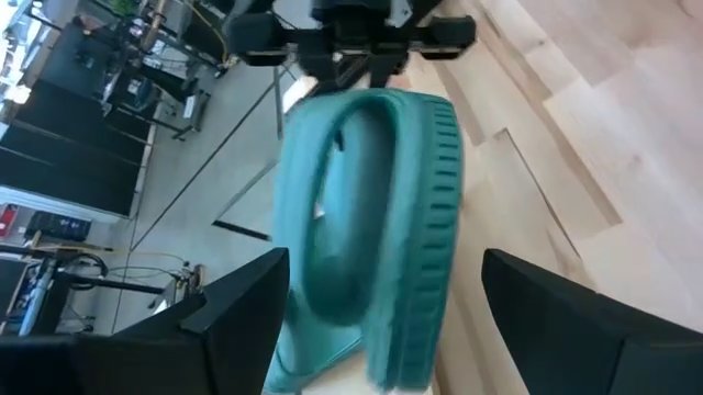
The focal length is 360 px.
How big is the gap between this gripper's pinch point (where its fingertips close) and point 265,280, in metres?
0.041

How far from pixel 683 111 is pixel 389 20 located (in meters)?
0.263

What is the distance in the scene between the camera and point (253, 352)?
78 mm

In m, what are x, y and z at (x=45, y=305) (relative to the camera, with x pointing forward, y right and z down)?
(2.300, -2.022, 0.685)

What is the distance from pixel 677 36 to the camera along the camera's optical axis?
12.63 inches

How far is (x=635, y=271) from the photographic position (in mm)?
290

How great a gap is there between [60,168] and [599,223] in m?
5.140

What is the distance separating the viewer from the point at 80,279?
2.486 meters

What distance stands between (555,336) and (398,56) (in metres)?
0.233

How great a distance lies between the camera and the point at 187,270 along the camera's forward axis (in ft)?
9.931

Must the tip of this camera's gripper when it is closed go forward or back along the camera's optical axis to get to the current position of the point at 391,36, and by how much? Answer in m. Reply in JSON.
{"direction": "forward", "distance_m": 0.151}

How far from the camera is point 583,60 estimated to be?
375mm

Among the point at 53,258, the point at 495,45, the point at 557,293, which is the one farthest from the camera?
the point at 53,258

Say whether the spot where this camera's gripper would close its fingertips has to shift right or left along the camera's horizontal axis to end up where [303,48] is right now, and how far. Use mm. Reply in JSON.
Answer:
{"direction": "left", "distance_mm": 47}

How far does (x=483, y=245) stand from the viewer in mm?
393

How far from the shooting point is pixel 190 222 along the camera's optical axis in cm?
341.2

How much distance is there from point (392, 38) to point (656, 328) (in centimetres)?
24.7

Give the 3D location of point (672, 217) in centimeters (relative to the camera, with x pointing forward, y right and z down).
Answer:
(28.3, 25.6, 1.4)

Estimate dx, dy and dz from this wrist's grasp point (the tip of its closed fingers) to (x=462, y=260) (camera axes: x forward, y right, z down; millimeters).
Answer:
(297, 114, 49)

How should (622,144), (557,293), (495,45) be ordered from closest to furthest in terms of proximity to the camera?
(557,293) → (622,144) → (495,45)

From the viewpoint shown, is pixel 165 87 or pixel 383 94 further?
pixel 165 87

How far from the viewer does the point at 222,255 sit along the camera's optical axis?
271.3cm

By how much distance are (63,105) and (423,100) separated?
5177 millimetres

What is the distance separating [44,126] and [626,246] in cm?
519.0

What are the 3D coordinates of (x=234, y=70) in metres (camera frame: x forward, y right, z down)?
(3.846, -1.306, -1.416)

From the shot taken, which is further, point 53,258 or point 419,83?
point 53,258

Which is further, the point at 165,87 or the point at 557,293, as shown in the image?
the point at 165,87
